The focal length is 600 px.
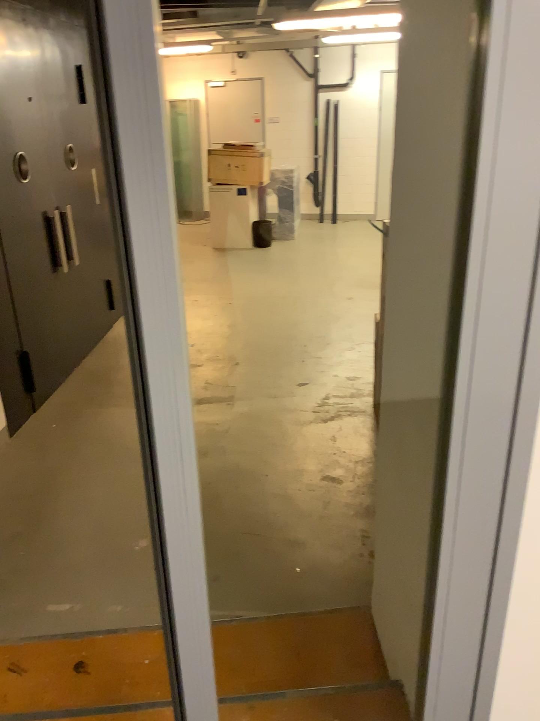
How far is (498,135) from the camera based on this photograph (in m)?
0.75

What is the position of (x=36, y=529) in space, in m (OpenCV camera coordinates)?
(-1.12, 0.85, 2.88)

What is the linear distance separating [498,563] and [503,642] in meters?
0.20

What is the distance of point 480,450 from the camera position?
3.03 feet

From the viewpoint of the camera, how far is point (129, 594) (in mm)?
2457

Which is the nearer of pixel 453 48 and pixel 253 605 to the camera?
pixel 453 48

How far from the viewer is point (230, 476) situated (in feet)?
10.8

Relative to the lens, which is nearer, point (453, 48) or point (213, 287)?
point (453, 48)

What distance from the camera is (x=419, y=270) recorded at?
144cm

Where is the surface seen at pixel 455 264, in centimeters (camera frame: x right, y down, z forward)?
(27, -13, 87)

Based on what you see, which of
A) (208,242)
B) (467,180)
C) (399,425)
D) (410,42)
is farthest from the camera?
(208,242)

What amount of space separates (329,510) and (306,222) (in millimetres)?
1424

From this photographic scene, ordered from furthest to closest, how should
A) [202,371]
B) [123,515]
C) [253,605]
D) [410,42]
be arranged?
[123,515] > [253,605] > [202,371] > [410,42]

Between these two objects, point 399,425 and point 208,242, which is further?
point 208,242

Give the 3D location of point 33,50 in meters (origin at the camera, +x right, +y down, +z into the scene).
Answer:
(-1.50, -1.92, 3.81)

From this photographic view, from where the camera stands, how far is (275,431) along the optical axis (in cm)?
371

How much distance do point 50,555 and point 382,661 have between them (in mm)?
1557

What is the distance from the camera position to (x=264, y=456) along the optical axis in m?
3.45

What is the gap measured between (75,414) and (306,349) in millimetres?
1709

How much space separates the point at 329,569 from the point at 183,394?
1971 millimetres

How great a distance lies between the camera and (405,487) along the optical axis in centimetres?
153

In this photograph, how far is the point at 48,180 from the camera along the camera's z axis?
13.6ft

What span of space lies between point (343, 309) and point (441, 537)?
2.23m
